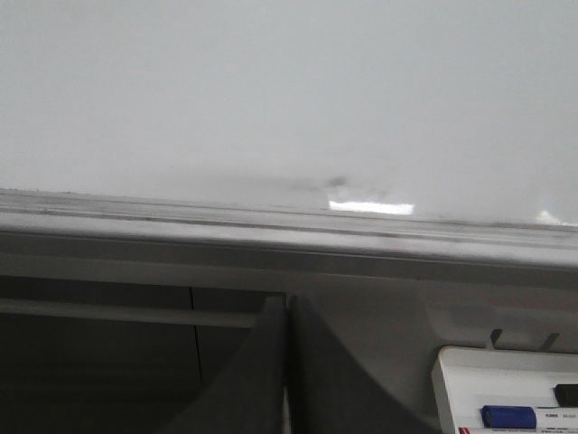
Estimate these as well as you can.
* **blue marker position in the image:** (507, 416)
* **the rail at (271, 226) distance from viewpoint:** 216 millimeters.
